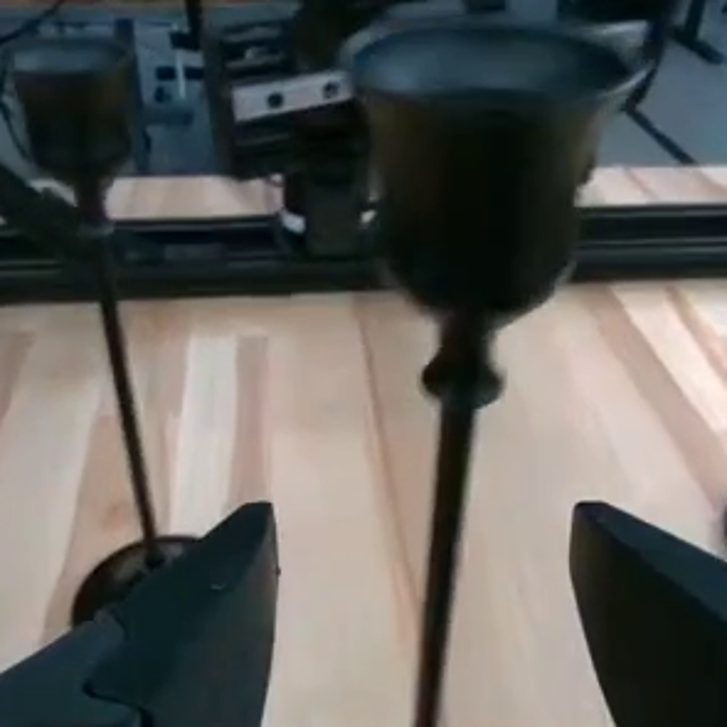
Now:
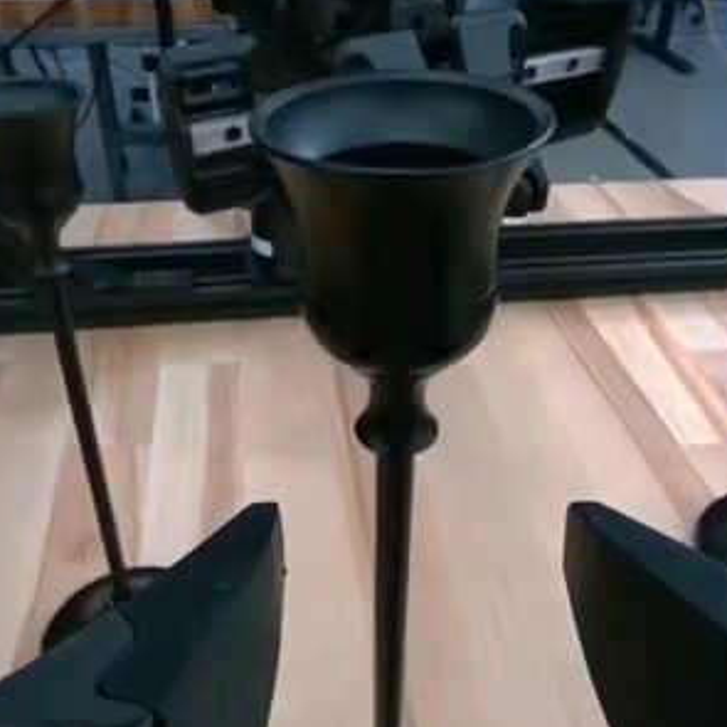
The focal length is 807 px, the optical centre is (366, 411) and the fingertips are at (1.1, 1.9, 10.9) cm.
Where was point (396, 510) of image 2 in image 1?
[456, 468]
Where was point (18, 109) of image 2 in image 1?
[69, 66]
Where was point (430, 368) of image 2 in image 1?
[502, 317]
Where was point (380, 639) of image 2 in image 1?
[426, 603]
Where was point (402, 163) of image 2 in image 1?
[494, 98]
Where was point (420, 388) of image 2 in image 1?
[488, 339]
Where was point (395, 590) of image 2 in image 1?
[448, 549]
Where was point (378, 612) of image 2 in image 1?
[425, 576]
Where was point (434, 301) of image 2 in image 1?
[513, 244]
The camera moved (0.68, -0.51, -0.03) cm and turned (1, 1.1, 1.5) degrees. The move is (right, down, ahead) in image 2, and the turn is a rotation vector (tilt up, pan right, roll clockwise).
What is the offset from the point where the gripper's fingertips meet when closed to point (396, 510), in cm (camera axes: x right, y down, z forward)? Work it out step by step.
Match in image 1: (456, 468)
Lens distortion: small
Corrected for the turn = (456, 468) rotated by (-1, -1.1, -1.5) degrees = (442, 480)
Shift in x = 442 - 396 = 46 px
Pixels from centre = 442 - 366 = 76 px
Depth = (focal length * move right - pixels from centre * move ahead) / shift = (807 * 0.68 - 76 * (-0.03)) / 46 = (548.76 - (-2.28)) / 46 = 551.04 / 46 = 12.0 cm
Right of the camera = (x - centre x) * depth / focal length = (396 - 366) * 12.0 / 807 = 0.4 cm
Down from the camera = (y - centre y) * depth / focal length = (510 - 411) * 12.0 / 807 = 1.5 cm
Offset = (right, down, depth) - fingertips = (0.4, 1.5, 12.0) - (1.1, 1.9, 10.9) = (-0.7, -0.4, 1.1) cm
Is that point where the fingertips would close? maybe
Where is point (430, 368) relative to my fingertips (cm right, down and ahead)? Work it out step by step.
Match in image 1: (502, 317)
Lens distortion: small
Corrected for the turn = (502, 317) rotated by (-1, -1.1, -1.5) degrees = (484, 328)
Shift in x = 484 - 430 = 54 px
Pixels from centre = 484 - 366 = 118 px
Depth = (focal length * move right - pixels from centre * move ahead) / shift = (807 * 0.68 - 118 * (-0.03)) / 54 = (548.76 - (-3.54)) / 54 = 552.3 / 54 = 10.2 cm
Right of the camera = (x - centre x) * depth / focal length = (430 - 366) * 10.2 / 807 = 0.8 cm
Down from the camera = (y - centre y) * depth / focal length = (368 - 411) * 10.2 / 807 = -0.5 cm
Offset = (right, down, depth) - fingertips = (0.8, -0.5, 10.2) - (1.1, 1.9, 10.9) = (-0.3, -2.4, -0.7) cm
Is that point where the fingertips would close? no
